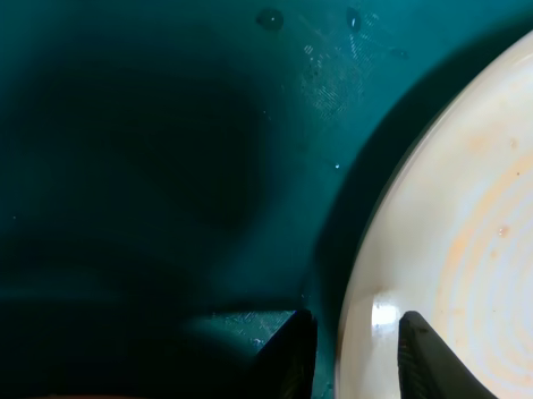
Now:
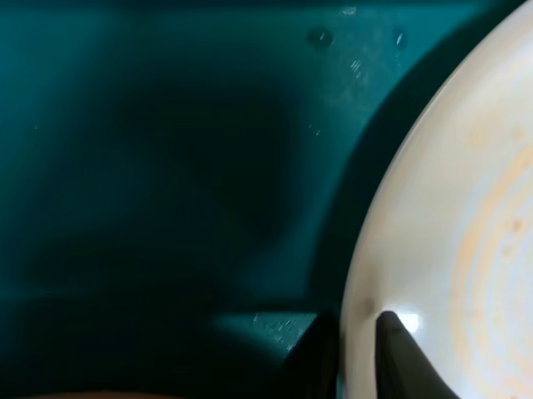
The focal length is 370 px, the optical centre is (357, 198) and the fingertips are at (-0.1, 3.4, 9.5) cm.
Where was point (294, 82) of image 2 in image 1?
[245, 66]
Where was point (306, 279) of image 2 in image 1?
[271, 277]
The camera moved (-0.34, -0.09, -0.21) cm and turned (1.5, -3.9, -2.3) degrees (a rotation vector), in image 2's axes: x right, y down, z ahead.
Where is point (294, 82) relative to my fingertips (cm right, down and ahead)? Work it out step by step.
In image 1: (245, 66)
Lens distortion: small
Corrected for the turn = (245, 66) rotated by (-1.5, 3.9, 2.3) degrees = (278, 75)
Disparity in x = 278 − 294 = -16 px
Pixels from centre = 278 − 357 = -79 px
Depth = (focal length × move right − pixels from centre × move ahead) ÷ disparity = (370 × (-0.34) − (-79) × (-0.21)) ÷ (-16) = (-125.8 − 16.59) ÷ (-16) = -142.39 ÷ (-16) = 8.9 cm
Right of the camera = (x − centre x) × depth ÷ focal length = (294 − 357) × 8.9 ÷ 370 = -1.5 cm
Down from the camera = (y − centre y) × depth ÷ focal length = (82 − 198) × 8.9 ÷ 370 = -2.8 cm
From the fingertips = (right, down, depth) − fingertips = (-1.5, -2.8, 8.9) − (-0.1, 3.4, 9.5) = (-1.4, -6.2, -0.6) cm
Between the fingers? no
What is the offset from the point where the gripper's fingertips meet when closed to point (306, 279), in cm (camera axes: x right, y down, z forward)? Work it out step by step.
In image 1: (271, 277)
Lens distortion: small
Corrected for the turn = (271, 277) rotated by (-1.5, 3.9, 2.3) degrees = (293, 283)
Disparity in x = 293 − 306 = -13 px
Pixels from centre = 293 − 357 = -64 px
Depth = (focal length × move right − pixels from centre × move ahead) ÷ disparity = (370 × (-0.34) − (-64) × (-0.21)) ÷ (-13) = (-125.8 − 13.44) ÷ (-13) = -139.24 ÷ (-13) = 10.7 cm
Right of the camera = (x − centre x) × depth ÷ focal length = (306 − 357) × 10.7 ÷ 370 = -1.5 cm
Down from the camera = (y − centre y) × depth ÷ focal length = (279 − 198) × 10.7 ÷ 370 = 2.3 cm
From the fingertips = (right, down, depth) − fingertips = (-1.5, 2.3, 10.7) − (-0.1, 3.4, 9.5) = (-1.4, -1.1, 1.2) cm
Between the fingers? no
